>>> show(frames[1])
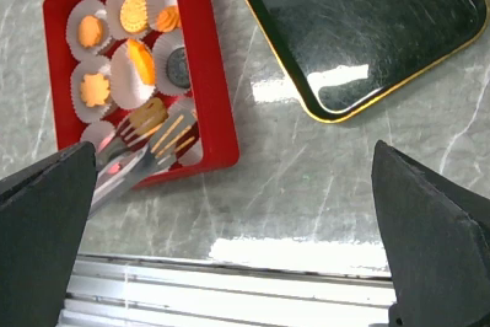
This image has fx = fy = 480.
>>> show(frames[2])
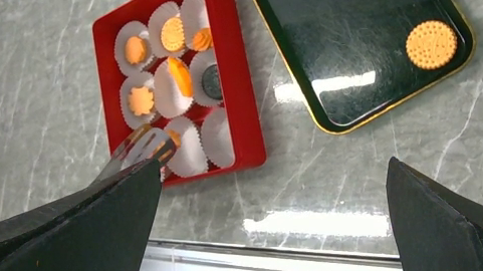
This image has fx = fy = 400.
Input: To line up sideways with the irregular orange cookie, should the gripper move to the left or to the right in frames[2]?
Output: right
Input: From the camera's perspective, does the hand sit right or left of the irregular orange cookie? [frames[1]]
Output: right
